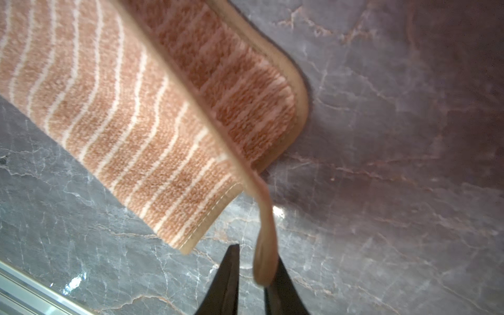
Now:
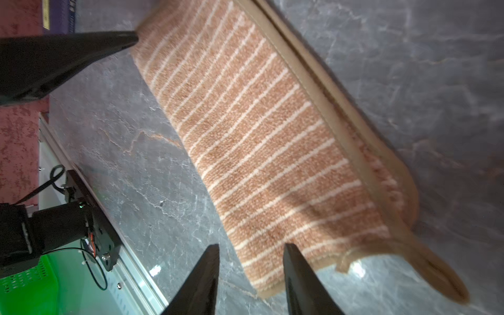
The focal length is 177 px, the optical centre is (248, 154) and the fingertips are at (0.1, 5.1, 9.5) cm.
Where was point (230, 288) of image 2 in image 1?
[129, 239]
